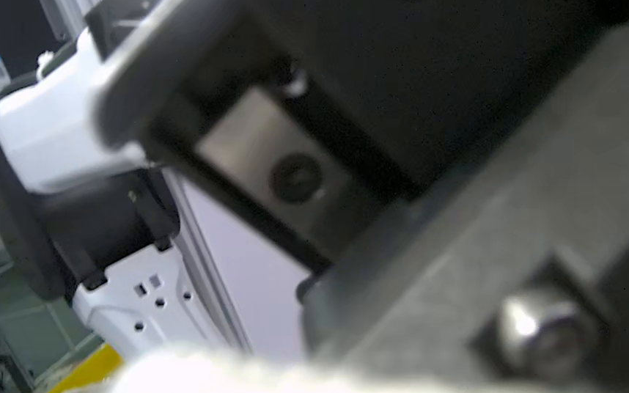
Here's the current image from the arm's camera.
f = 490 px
1. How far back from the lens is pixel (119, 278)? A rough figure will do.
379 mm
2. Tell me how far into the scene pixel (27, 222) sits, measured from the camera. A rough figure will do.
349 mm
3. Q: distance between pixel (43, 249) and pixel (215, 284)? A rough figure will do.
414 mm
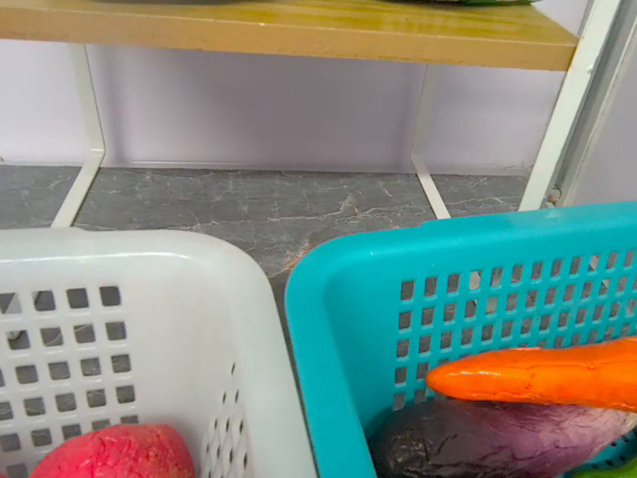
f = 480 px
4. How far back from the lens is pixel (238, 325)? A rough figure will do.
155 mm
5. Tell me how far into the scene pixel (201, 291) sits, measured from the camera. A rough figure will do.
176 mm
6. Q: distance between pixel (635, 97) and pixel (238, 325)? A rough figure will do.
410 mm
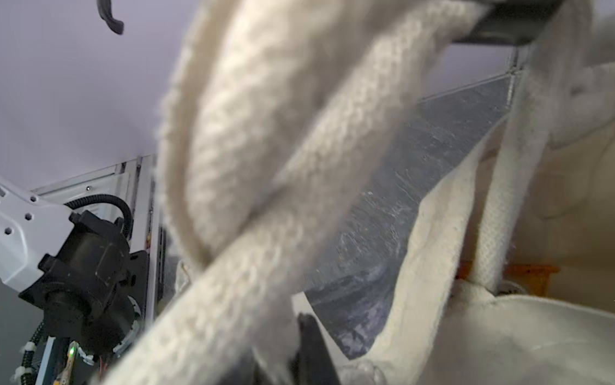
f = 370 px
7. How far back from the lens is pixel (49, 222)? A rough figure will do.
318 mm
8. Tell me how far into the scene pixel (48, 55) sits, measured from the camera. A rough figure will do.
507 mm
9. Q: distance between pixel (21, 284) and pixel (333, 380)? A rough figure will do.
344 mm
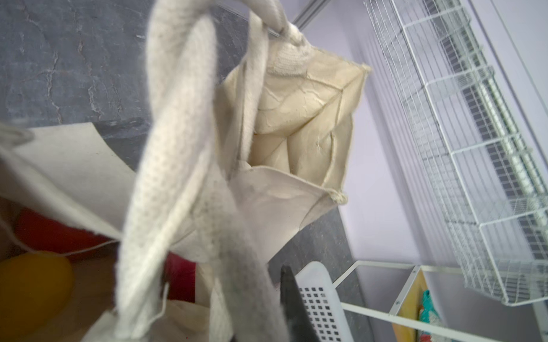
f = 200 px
10. How far back from the lens is pixel (389, 256)? A rough figure will do.
558 mm
11. Tell me how far into the scene pixel (338, 267) sits, measured from the camera. A rough figure will do.
543 mm
12. Q: distance between pixel (505, 185) and pixel (389, 256)? A rough figure will do.
290 mm
